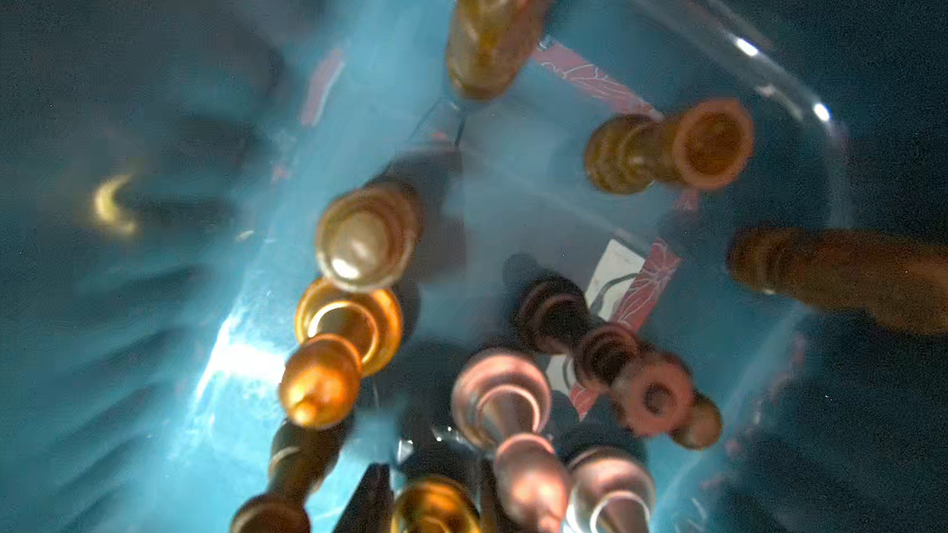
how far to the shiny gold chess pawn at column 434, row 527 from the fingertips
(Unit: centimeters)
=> Something like 1 centimeter.
